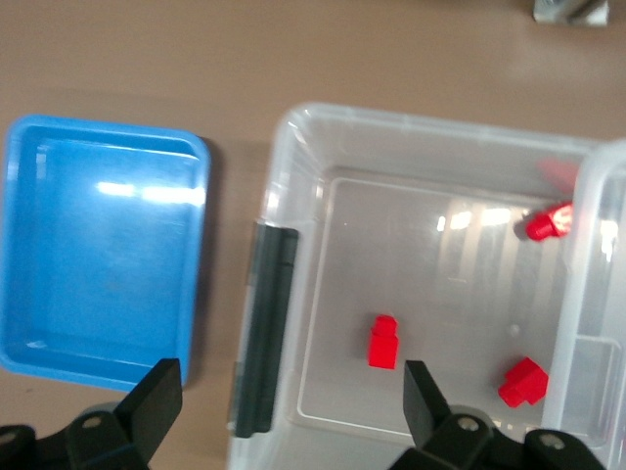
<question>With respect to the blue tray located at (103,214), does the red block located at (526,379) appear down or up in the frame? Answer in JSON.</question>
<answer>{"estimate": "down"}</answer>
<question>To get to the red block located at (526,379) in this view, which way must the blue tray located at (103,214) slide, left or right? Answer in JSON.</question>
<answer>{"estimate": "right"}</answer>
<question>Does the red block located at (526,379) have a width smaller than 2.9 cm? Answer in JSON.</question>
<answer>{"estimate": false}</answer>
